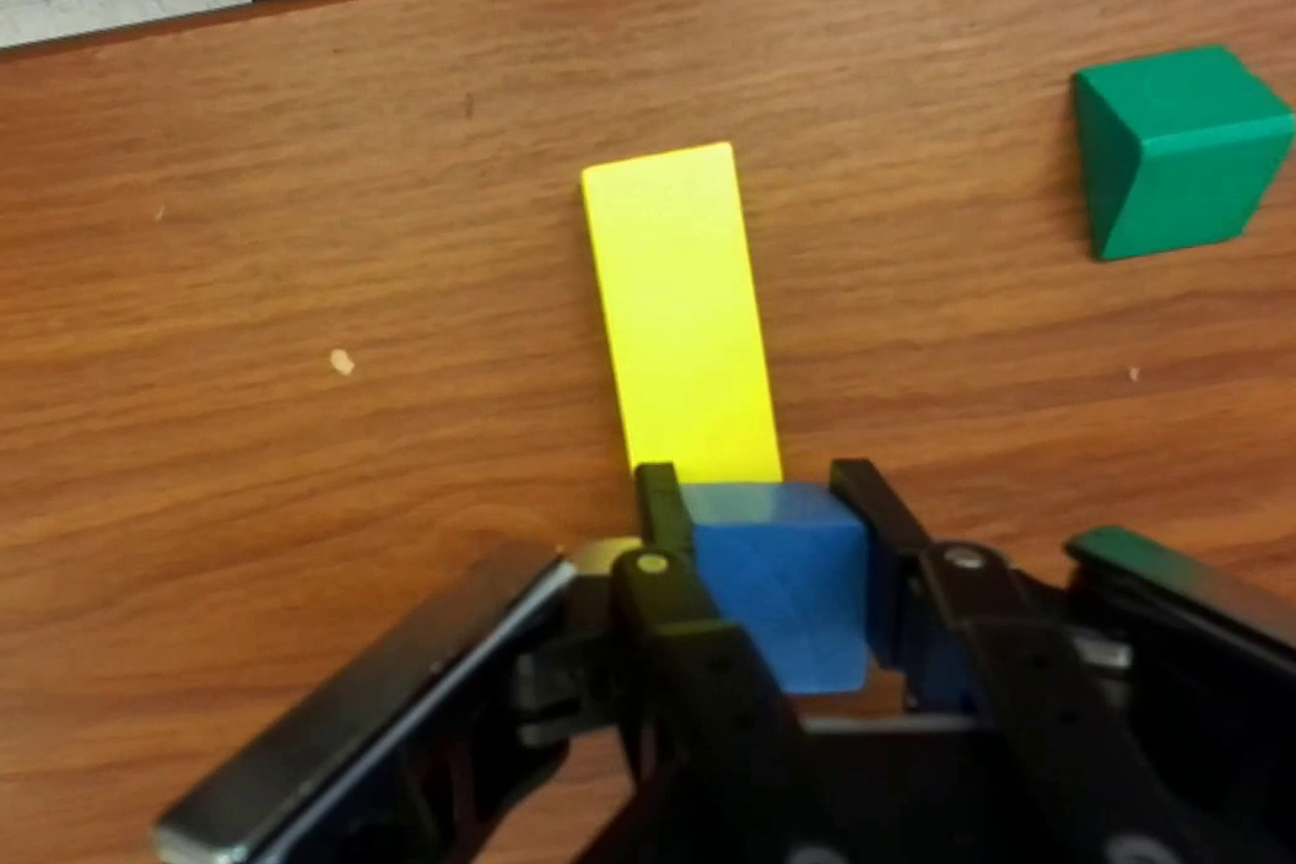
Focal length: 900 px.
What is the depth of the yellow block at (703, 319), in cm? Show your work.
Actual size ≈ 3.0 cm
Edge pixels: (608, 335), (756, 311)
Apparent size = √((756 - 608)² + (335 - 311)²) = 150 px
Distance = focal length · actual size / apparent size = 900 · 3.0 / 150 = 18.0 cm
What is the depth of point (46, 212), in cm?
19.4
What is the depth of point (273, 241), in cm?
19.5
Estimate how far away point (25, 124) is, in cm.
19.2
